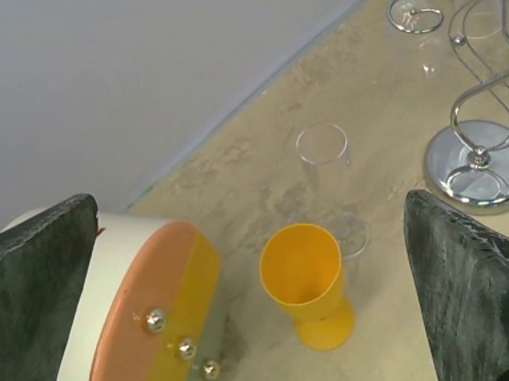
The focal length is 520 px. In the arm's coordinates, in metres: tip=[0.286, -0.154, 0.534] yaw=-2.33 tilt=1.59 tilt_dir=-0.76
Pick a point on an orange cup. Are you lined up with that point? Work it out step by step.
Orange cup: pixel (301, 271)
Where the gripper would land if lowered vertically: below the image
Gap right in the image ≈ -0.052 m
Gap up in the image ≈ 0.184 m
Image right, in the arm's axes = (cos(yaw), sin(yaw)) = (cos(-2.33), sin(-2.33)) = (-0.688, -0.725)
Image up, in the arm's axes = (-sin(yaw), cos(yaw)) = (0.725, -0.688)
Move = gap right × image right + gap up × image up = -0.052 × (-0.688, -0.725) + 0.184 × (0.725, -0.688) = (0.169, -0.089) m
New position = tip + move = (0.286, -0.154) + (0.169, -0.089) = (0.455, -0.243) m
Distance to move = √(0.169² + (-0.089)²) = 0.191 m
Lined up (within 0.02 m)? 0.191 ≥ 0.02, so no
